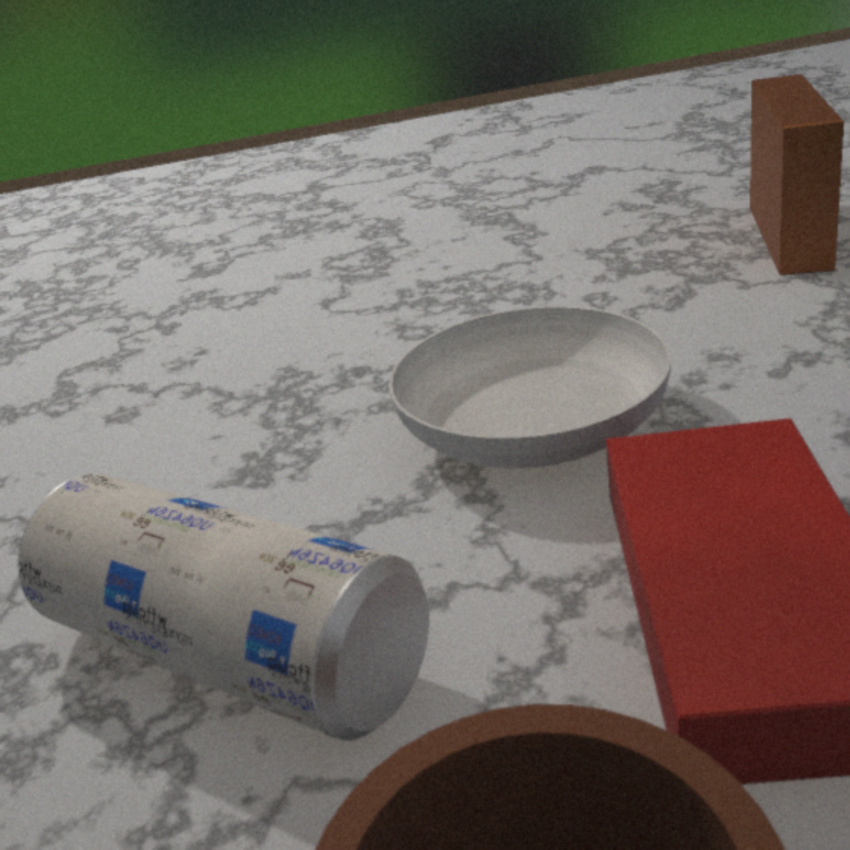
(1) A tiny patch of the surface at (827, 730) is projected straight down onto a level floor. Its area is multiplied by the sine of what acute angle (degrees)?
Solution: 0
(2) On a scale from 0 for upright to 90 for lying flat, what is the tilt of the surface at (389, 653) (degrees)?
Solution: 0
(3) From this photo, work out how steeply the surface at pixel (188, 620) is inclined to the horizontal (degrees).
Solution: 60
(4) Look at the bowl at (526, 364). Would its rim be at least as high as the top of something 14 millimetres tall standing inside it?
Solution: yep
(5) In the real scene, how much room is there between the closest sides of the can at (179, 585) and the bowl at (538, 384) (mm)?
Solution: 78
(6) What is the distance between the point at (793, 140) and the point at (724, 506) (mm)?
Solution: 253
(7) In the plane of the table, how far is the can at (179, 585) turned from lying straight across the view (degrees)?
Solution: 33
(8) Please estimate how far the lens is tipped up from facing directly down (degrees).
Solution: 60
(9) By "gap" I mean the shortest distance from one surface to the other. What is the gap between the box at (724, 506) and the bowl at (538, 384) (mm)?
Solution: 6
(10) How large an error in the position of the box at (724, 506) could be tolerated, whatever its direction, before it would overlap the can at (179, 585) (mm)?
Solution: 63
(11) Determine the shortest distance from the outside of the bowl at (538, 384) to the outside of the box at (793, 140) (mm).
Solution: 129
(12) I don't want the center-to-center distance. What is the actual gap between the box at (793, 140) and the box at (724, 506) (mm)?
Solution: 191
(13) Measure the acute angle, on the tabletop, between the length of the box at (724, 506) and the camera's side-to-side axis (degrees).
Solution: 89
